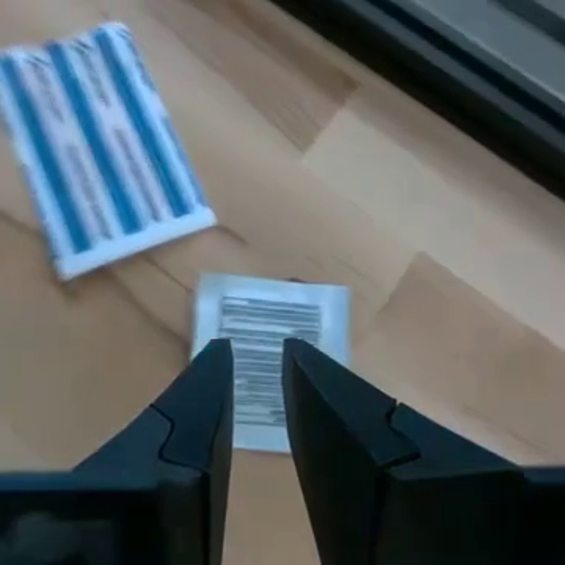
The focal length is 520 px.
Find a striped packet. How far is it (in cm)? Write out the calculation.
Pixel: (71, 91)
Edge pixels: (22, 170), (166, 113)
Size in the image = √((166 − 22)² + (170 − 113)²) = 155 px
Real size ≈ 5.6 cm
Depth = focal length × real size ÷ size in the image = 520 × 5.6 ÷ 155 = 18.8 cm
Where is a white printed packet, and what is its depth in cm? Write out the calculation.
Pixel: (251, 311)
Edge pixels: (261, 448), (277, 281)
Size in the image = √((277 − 261)² + (448 − 281)²) = 168 px
Real size ≈ 5.6 cm
Depth = focal length × real size ÷ size in the image = 520 × 5.6 ÷ 168 = 17.3 cm
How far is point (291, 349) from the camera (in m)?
0.103
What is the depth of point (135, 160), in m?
0.184
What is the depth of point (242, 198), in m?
0.185
